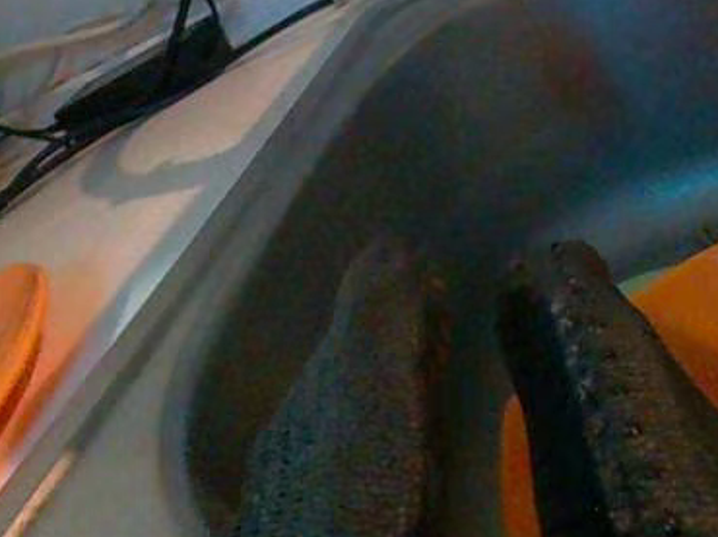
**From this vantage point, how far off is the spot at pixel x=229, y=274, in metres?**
0.273 metres

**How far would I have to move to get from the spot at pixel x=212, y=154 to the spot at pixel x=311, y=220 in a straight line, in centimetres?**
11.7 centimetres

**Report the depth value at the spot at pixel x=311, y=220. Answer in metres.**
0.309 metres

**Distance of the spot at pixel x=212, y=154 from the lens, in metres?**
0.403 metres

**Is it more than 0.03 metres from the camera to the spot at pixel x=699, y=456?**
yes

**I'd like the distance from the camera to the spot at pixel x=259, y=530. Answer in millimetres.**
62 millimetres

